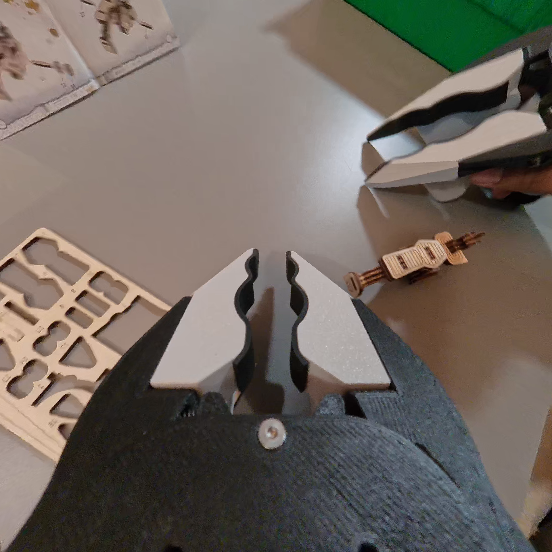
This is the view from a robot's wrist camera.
A string stretched from the spot at pixel (310,438) to the spot at pixel (460,241) would measure 0.171m.
Between the spot at pixel (482,375) and the spot at pixel (192,48), the distance is 0.377m.
From the viewpoint of this photo, the spot at pixel (192,48) is 0.227m away.
The distance from the camera to the spot at pixel (62,380) is 0.129m.
Of the spot at pixel (482,375) and the spot at pixel (269,23), the camera is closer to the spot at pixel (482,375).
The spot at pixel (460,241) has a depth from the camera of 0.158m.
Between the spot at pixel (401,85) and the spot at pixel (310,438), the one that lies farther from the camera is the spot at pixel (401,85).
